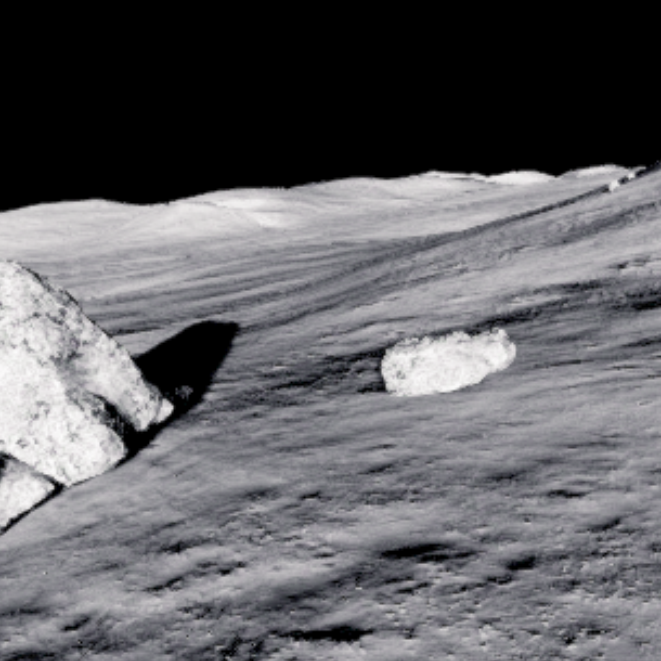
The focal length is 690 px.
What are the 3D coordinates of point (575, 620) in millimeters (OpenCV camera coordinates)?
(2418, 2927, 6769)

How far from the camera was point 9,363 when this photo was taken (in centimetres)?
1495

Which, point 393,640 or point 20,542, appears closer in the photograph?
point 393,640

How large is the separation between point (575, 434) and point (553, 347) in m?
6.36

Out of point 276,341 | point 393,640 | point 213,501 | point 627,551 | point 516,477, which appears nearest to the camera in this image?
point 393,640

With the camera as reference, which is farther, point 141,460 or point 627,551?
point 141,460

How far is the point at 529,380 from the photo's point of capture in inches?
607

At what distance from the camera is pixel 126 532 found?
1182 centimetres

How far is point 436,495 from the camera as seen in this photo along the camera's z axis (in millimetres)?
10311

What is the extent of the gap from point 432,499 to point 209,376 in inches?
602

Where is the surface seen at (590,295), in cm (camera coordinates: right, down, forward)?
(822, -90, 2314)

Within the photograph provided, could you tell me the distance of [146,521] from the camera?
12.1m

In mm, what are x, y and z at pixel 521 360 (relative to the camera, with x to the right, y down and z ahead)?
(4577, 879, 17282)

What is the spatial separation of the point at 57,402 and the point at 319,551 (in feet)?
26.8

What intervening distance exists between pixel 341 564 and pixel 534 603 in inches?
103

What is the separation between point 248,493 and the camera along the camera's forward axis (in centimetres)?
1204

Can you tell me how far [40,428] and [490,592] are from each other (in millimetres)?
10818

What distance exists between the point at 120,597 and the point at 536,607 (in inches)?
222

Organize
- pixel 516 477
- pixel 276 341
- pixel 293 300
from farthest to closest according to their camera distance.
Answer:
pixel 293 300, pixel 276 341, pixel 516 477

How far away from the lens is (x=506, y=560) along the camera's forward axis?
8.11m

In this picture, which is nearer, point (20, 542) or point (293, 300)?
point (20, 542)

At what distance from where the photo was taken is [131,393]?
54.3 ft

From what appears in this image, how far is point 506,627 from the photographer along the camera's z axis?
22.4 ft
